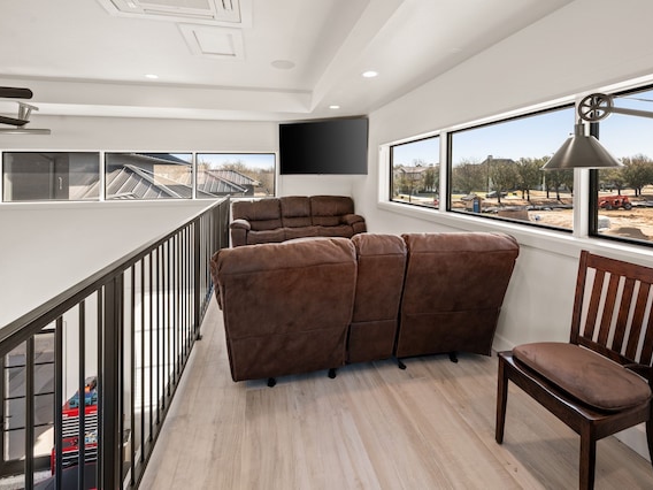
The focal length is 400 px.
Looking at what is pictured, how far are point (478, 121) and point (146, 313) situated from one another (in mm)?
4251

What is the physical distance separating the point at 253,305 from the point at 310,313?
327mm

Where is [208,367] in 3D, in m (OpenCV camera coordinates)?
(-0.77, 0.80, 2.60)

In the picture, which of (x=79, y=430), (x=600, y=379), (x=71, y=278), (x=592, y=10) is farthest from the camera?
(x=71, y=278)

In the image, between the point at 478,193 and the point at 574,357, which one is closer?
the point at 574,357

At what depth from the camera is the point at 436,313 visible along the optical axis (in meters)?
2.49

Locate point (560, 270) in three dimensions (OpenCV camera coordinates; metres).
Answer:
(1.40, 0.15, 2.40)

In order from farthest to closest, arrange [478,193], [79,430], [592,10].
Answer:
1. [478,193]
2. [592,10]
3. [79,430]

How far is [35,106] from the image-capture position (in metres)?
4.96

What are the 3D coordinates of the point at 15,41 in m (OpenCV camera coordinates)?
(-2.79, -1.82, 3.58)

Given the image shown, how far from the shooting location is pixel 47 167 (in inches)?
237

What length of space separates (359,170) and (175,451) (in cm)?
494

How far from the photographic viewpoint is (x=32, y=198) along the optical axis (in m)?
5.99

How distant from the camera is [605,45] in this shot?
2085 mm

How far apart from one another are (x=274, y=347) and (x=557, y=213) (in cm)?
208

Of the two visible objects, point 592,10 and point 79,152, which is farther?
point 79,152

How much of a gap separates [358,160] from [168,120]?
9.93 feet

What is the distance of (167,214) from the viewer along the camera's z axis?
6.28 m

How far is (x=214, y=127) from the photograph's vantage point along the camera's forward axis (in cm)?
643

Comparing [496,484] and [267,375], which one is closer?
[496,484]

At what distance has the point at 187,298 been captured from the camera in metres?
3.13

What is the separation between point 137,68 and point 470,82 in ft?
11.4

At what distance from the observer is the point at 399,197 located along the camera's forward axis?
18.3ft
